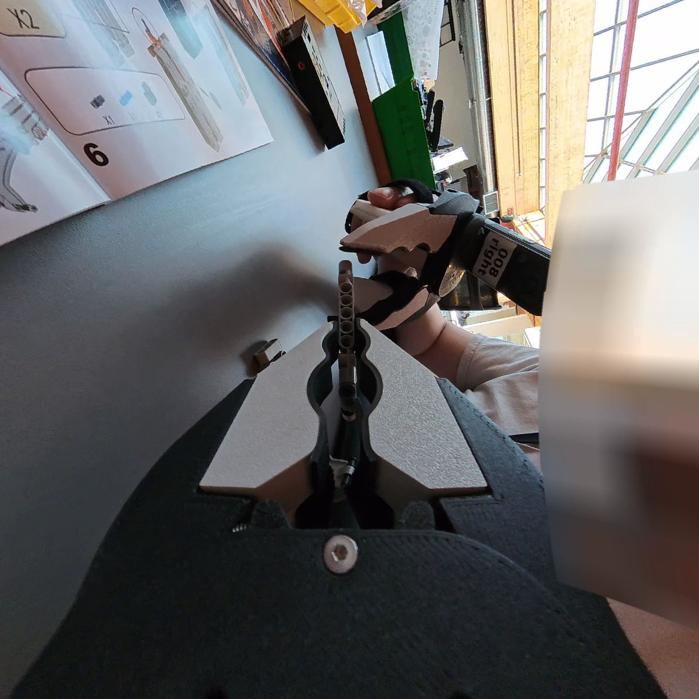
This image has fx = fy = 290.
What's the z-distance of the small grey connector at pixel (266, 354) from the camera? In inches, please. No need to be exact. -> Depth: 7 in.
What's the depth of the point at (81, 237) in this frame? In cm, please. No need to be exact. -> About 11 cm.
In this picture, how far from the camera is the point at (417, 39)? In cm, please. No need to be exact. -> About 123 cm from the camera.
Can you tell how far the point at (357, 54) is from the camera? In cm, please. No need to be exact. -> 63 cm, roughly.
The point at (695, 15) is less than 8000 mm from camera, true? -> Yes.
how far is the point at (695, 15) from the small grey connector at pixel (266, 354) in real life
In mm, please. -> That's roughly 7813 mm.
